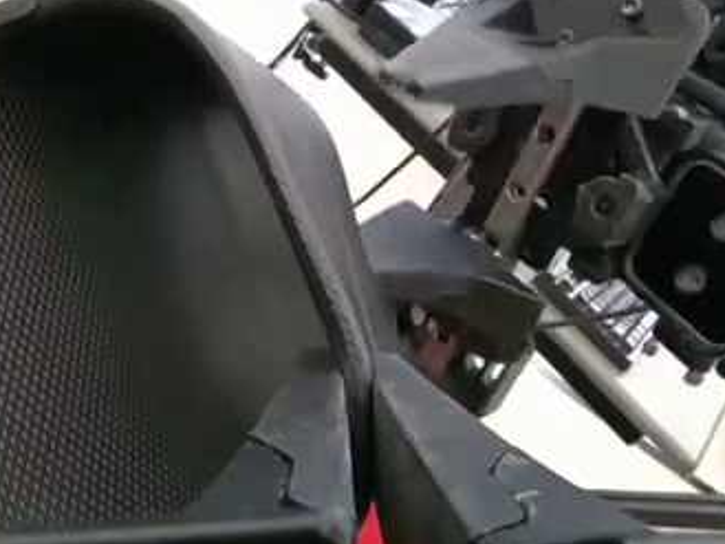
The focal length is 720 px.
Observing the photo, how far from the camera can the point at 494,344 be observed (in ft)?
0.779

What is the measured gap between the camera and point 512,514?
0.062 meters

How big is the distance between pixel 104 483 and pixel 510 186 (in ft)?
0.500

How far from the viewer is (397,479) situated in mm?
86

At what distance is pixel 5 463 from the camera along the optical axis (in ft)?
0.404

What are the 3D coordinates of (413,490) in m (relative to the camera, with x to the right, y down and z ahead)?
(0.005, 0.024, 0.080)

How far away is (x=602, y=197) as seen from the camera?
227 millimetres

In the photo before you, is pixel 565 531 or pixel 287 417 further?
pixel 287 417

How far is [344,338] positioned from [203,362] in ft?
0.181

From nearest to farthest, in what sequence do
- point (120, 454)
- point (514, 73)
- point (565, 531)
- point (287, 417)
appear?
point (565, 531), point (287, 417), point (120, 454), point (514, 73)

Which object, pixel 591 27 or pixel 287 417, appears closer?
pixel 287 417

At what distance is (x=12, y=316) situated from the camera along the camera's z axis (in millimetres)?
129

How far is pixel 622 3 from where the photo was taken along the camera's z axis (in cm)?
19.4

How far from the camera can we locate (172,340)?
143 mm

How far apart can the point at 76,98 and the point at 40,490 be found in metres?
0.075

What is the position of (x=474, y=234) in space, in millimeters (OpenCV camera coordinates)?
(37, -13, 244)

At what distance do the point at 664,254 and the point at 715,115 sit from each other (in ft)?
0.155

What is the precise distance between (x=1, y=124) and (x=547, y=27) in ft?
0.487

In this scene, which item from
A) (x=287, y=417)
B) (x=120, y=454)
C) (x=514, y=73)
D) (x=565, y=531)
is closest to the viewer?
(x=565, y=531)

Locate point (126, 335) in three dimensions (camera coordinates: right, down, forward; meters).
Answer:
(-0.048, 0.013, 0.140)

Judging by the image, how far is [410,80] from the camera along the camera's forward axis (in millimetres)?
199

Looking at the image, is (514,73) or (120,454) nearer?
(120,454)

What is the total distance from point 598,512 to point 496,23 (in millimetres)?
174
